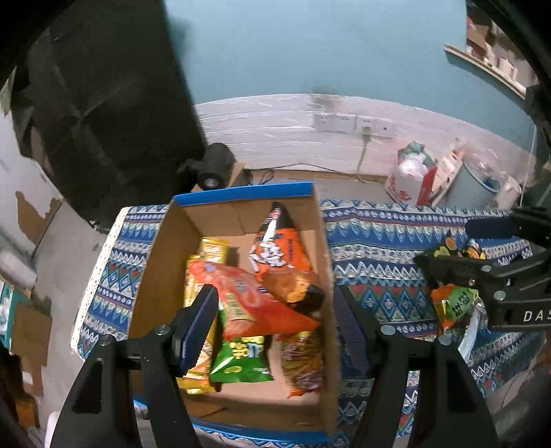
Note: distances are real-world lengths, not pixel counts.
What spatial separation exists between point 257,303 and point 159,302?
0.16 meters

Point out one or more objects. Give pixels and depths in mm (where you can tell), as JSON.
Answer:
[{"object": "orange bag", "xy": [255, 303], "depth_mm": 186}, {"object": "blue-rimmed cardboard box", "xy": [238, 196], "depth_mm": 307}, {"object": "patterned blue cloth", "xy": [375, 248], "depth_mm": 322}, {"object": "dark curtain", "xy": [103, 103]}, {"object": "green bag", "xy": [241, 358], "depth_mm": 215}, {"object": "orange-and-black bag", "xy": [276, 248], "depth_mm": 276}]

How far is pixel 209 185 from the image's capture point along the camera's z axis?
81.2cm

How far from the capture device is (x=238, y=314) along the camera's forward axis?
0.17 meters

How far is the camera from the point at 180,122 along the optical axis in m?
0.69

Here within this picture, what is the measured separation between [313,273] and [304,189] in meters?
0.12

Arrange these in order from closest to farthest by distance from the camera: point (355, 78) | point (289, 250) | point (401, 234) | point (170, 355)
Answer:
point (170, 355)
point (289, 250)
point (401, 234)
point (355, 78)

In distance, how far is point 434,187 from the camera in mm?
724

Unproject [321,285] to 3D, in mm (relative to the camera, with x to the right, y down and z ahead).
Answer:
(58, 65, 255)

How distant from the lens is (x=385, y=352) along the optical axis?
0.06m

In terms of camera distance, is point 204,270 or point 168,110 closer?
point 204,270

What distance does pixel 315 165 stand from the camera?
3.064 ft

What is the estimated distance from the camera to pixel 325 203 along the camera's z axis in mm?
381

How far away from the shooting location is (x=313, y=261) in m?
0.33

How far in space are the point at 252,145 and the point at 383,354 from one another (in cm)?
95.4

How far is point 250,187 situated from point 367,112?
0.68 metres

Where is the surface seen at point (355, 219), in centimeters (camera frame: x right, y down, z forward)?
(14.0, -2.3, 34.6)

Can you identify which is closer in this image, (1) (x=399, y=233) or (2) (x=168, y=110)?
(1) (x=399, y=233)
